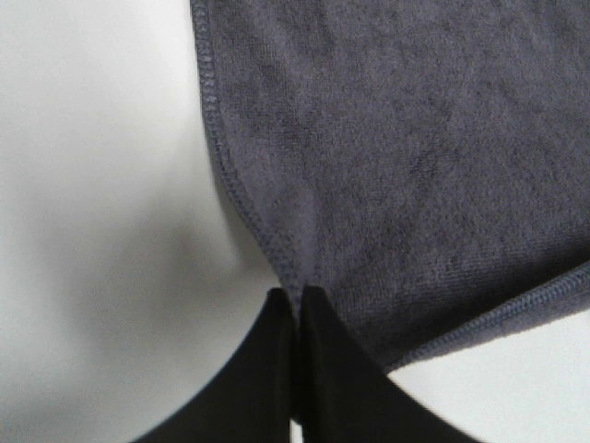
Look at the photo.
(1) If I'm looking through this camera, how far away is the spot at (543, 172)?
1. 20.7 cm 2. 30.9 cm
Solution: 1. 20.7 cm
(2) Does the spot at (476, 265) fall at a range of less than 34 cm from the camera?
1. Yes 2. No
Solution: 1. Yes
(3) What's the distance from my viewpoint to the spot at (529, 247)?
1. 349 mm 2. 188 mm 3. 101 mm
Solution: 2. 188 mm
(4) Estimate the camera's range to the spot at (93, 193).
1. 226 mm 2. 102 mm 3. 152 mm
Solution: 3. 152 mm
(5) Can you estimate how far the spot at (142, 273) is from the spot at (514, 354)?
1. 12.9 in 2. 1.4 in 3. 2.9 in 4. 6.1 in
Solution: 4. 6.1 in
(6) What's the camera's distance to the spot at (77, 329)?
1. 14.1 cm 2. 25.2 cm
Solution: 1. 14.1 cm
